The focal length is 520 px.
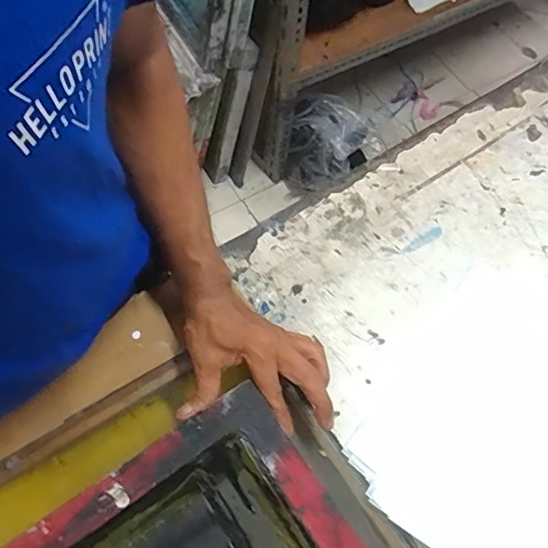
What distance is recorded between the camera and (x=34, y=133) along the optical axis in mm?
214

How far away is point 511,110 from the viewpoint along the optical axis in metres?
0.660

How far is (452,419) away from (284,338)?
0.184 metres

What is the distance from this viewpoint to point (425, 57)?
1.748m

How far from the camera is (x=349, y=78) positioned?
169.4 cm

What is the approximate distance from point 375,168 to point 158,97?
289 mm

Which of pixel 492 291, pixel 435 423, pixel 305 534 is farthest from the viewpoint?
pixel 492 291

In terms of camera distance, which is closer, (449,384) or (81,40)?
(81,40)

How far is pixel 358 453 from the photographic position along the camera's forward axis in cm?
47.2

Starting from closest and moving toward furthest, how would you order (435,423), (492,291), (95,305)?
1. (95,305)
2. (435,423)
3. (492,291)

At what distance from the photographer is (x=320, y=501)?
41.4 centimetres

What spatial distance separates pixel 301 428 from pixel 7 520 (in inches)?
10.79

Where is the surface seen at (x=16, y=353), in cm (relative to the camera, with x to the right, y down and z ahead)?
(-17.1, 5.3, 34.2)

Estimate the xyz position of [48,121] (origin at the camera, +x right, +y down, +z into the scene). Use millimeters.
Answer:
(-95, -64, 217)

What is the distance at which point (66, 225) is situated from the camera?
0.905 ft

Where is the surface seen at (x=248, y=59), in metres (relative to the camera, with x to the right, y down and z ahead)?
(-0.057, -0.477, 1.145)

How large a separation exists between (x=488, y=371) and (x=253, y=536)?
0.277m

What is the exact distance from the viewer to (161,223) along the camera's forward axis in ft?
1.500

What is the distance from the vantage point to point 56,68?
212 millimetres

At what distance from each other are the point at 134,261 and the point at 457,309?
0.332 meters

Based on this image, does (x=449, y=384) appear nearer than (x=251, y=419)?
No

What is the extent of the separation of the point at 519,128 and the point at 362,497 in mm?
484
